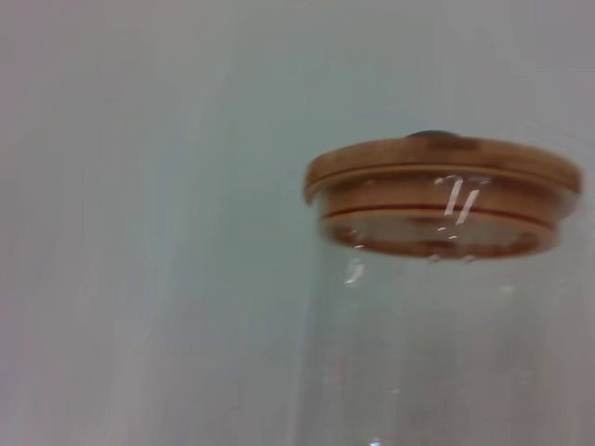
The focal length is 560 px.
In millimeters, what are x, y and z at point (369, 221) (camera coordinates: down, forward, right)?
(-2, 310, 36)

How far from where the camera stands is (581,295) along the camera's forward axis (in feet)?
1.330

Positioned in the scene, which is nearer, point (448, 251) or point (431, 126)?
point (448, 251)

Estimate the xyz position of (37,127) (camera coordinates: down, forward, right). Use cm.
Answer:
(-7.5, 43.8, -20.5)

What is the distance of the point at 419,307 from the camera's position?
403 mm

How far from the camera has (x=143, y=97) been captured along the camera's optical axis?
453 millimetres

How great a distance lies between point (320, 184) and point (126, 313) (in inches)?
7.97

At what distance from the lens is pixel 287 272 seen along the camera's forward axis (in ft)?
1.440

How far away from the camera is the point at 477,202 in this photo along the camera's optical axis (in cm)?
27.9

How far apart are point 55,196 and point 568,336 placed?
389 millimetres

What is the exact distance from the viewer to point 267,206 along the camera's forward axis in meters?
0.454

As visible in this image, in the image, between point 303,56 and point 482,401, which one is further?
point 303,56

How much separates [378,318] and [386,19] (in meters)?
0.260

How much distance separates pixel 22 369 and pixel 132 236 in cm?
12.2

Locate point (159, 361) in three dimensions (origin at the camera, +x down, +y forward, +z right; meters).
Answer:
(0.102, 0.424, -0.108)

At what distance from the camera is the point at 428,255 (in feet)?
1.288

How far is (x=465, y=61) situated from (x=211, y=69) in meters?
0.212

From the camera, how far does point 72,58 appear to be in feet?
1.472

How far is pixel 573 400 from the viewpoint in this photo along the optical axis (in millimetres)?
383

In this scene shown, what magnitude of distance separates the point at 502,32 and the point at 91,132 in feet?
1.115
